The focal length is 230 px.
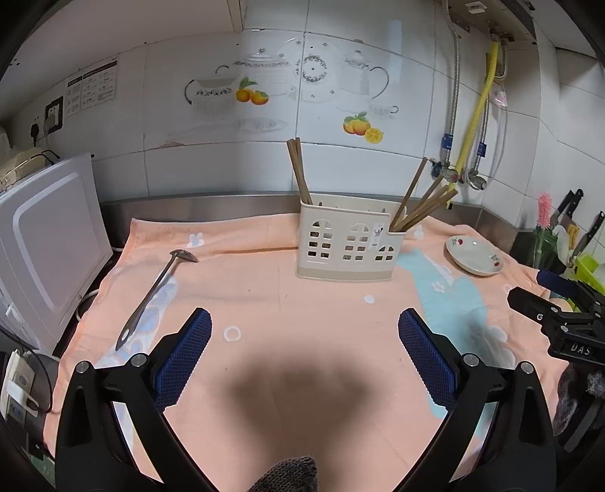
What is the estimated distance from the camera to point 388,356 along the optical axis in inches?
11.32

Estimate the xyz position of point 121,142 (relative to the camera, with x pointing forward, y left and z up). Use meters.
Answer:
(0.356, 0.400, 0.222)

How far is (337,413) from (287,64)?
1.875 feet

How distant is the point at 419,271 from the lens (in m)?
0.48

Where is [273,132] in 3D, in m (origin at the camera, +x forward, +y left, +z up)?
(0.431, 0.064, 0.226)

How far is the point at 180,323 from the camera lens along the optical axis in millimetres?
293

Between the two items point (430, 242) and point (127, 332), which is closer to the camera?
point (127, 332)

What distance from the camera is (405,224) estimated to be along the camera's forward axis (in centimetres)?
39.4

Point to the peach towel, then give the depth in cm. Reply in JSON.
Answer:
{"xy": [272, 303], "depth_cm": 36.6}

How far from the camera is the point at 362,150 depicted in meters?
0.48

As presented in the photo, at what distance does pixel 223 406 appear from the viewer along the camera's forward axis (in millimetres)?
206

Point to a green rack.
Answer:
(587, 270)

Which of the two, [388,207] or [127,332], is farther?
[388,207]

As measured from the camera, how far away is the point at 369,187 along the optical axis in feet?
1.75

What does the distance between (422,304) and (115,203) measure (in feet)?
2.26

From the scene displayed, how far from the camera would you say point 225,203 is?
0.46 meters

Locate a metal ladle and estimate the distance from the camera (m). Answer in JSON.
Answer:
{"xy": [141, 308], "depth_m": 0.294}

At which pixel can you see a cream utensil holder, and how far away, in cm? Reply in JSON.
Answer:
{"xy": [346, 244], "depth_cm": 39.3}

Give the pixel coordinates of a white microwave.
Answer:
(45, 246)

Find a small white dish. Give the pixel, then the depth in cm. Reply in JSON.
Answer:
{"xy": [475, 256], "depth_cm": 53.3}

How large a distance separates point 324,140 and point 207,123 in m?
0.25

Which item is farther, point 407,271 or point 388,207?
point 407,271

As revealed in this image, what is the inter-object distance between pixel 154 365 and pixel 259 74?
18.88 inches
